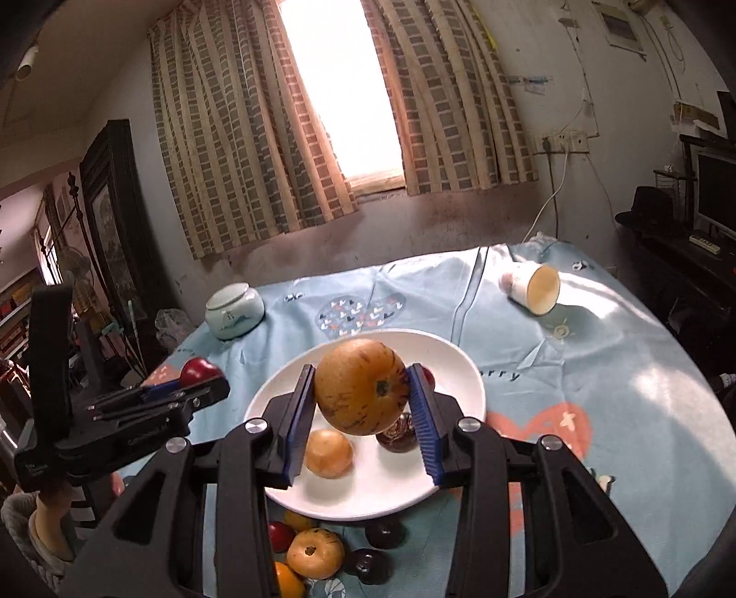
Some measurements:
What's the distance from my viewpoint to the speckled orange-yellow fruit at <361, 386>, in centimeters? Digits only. 10.4
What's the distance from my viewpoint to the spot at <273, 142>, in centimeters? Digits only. 86.5
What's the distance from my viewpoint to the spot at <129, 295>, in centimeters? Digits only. 129.7
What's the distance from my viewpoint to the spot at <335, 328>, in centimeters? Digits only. 48.1
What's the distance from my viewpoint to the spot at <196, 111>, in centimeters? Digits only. 91.8
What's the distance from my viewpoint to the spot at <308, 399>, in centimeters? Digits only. 10.1
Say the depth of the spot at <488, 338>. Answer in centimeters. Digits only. 34.1
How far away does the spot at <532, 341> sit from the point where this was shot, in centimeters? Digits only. 30.4
